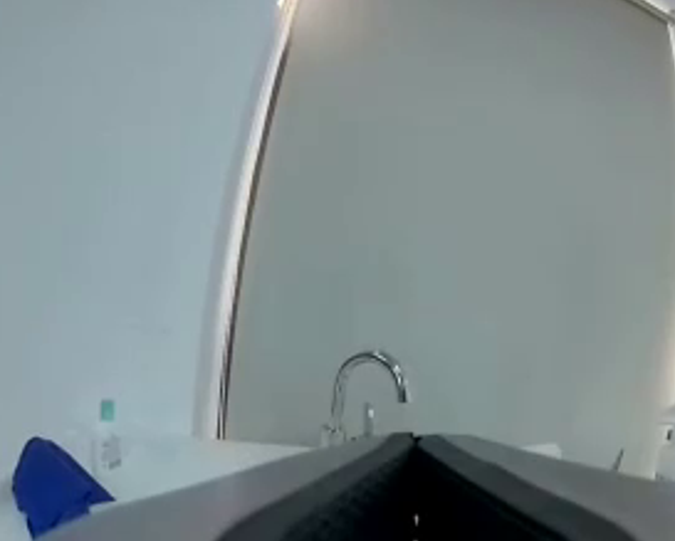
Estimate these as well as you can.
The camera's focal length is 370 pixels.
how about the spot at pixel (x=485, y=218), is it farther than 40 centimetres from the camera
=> yes
